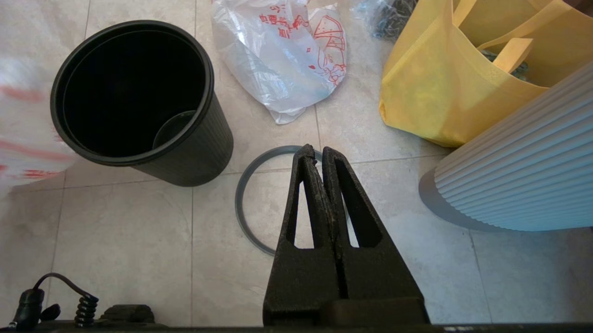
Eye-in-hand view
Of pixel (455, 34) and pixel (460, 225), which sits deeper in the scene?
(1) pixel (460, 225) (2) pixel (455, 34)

(1)

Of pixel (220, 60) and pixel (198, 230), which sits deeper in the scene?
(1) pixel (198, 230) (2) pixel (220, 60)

(2)

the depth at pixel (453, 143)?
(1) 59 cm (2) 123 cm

(1)

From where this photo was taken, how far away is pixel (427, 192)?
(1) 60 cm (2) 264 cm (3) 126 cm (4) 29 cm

(1)

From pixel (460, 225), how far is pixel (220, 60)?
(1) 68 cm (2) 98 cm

(1)

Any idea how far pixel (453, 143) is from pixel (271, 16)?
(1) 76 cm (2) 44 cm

(2)

